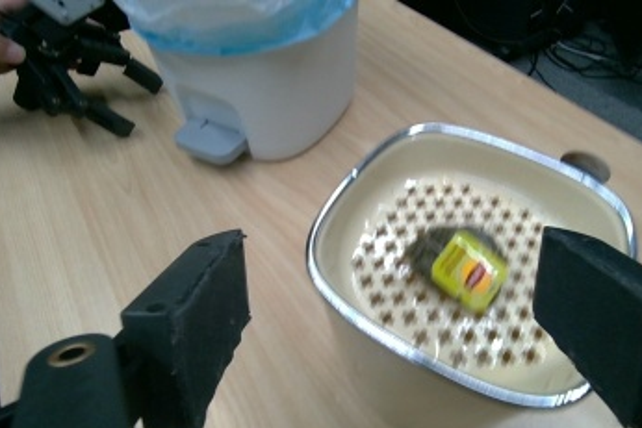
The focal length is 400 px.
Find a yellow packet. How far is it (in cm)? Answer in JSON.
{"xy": [468, 271], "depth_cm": 19.2}
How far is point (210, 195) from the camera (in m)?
0.38
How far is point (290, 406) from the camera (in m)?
0.26
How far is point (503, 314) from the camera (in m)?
0.19
